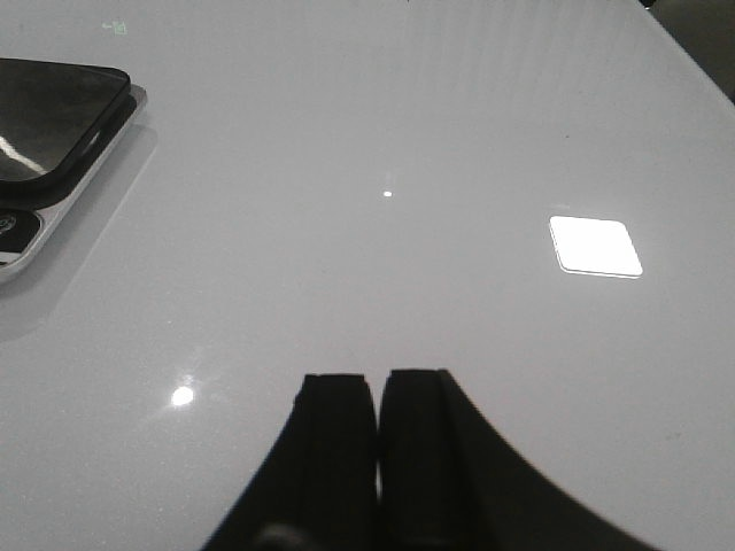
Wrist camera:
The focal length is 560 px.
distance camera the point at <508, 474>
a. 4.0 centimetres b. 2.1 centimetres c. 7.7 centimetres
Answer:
c
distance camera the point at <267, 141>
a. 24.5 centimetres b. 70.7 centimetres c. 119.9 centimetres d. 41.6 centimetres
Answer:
d
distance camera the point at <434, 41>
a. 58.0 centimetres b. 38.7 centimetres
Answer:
a
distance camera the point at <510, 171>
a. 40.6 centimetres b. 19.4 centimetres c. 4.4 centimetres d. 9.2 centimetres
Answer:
a
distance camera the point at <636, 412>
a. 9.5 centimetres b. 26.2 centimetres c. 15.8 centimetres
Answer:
b
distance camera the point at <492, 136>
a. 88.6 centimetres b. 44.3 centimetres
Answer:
b
